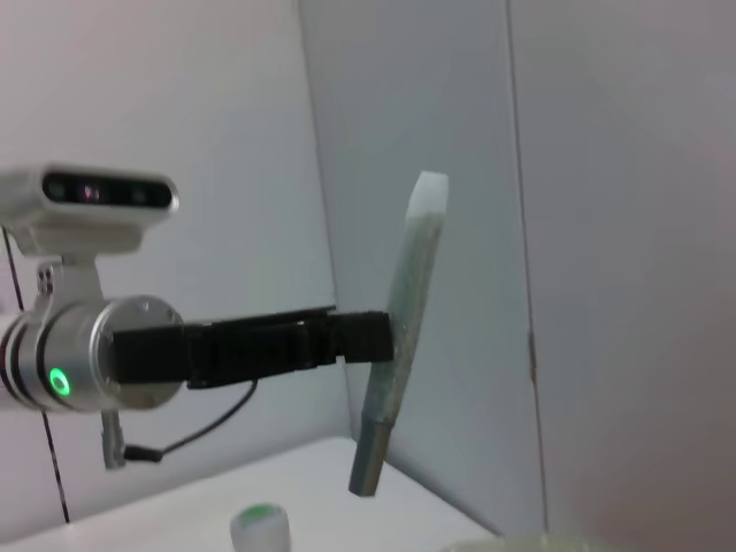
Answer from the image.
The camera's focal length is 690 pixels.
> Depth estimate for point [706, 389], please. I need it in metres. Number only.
0.429
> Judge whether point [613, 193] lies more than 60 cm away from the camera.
No
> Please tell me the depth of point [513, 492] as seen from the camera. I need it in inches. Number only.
24.9
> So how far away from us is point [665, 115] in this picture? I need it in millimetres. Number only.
419
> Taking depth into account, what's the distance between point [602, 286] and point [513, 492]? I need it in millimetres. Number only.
238
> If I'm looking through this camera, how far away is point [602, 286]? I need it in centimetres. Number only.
48.9
